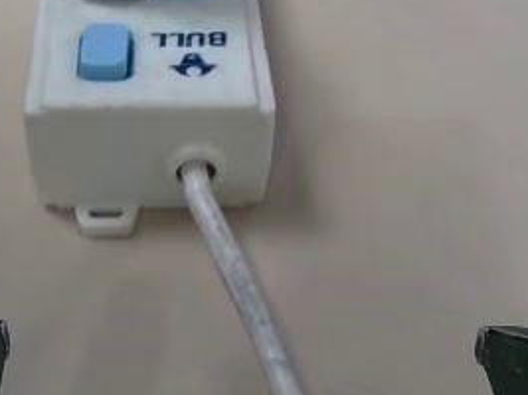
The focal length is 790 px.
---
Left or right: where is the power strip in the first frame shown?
left

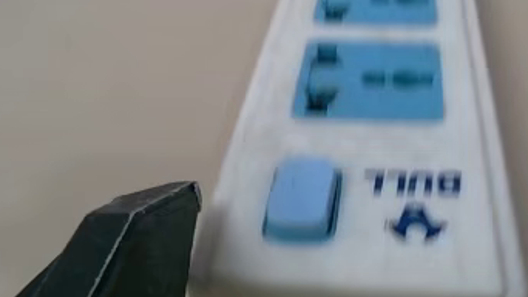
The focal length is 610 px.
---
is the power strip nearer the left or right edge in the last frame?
right

